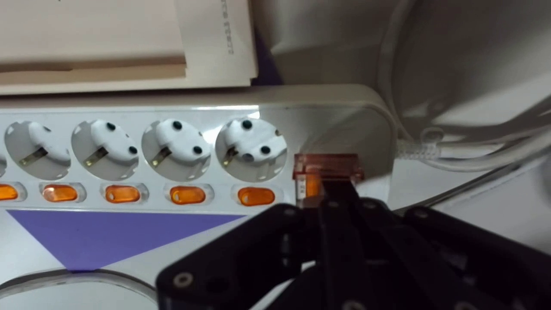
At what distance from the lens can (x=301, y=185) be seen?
177 mm

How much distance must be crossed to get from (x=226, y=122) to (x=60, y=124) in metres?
0.094

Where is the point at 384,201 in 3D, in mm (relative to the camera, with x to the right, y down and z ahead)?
(61, 26, 179)

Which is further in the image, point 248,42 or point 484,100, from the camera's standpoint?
point 484,100

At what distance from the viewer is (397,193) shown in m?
0.223

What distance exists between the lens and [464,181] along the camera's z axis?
213 millimetres

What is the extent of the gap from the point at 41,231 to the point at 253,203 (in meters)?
0.212

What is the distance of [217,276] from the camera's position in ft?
0.287

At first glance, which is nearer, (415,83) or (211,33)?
(211,33)

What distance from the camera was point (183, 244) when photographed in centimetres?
26.6

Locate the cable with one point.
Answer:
(469, 150)

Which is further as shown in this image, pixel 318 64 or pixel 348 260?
pixel 318 64

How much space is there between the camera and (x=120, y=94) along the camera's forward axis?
0.591 feet

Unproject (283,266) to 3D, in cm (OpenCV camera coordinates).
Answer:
(0.3, 4.3, 12.3)

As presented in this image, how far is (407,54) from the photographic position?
0.180m

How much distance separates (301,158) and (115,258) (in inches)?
8.38

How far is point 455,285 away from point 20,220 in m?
0.327

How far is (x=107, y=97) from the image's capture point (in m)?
0.179
